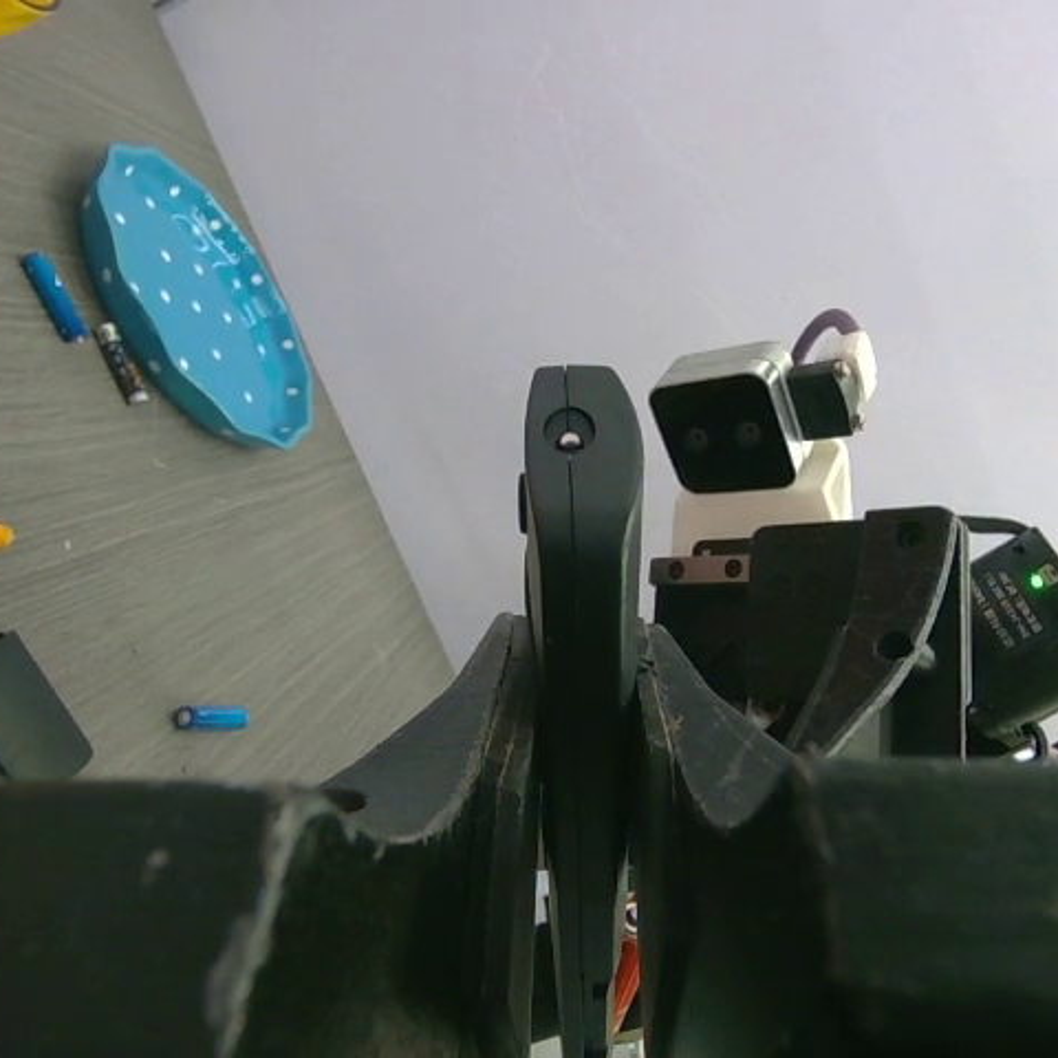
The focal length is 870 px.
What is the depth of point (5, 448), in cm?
34.8
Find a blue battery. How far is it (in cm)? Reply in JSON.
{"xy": [40, 270], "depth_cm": 40.3}
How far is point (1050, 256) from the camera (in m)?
0.718
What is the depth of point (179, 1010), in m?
0.028
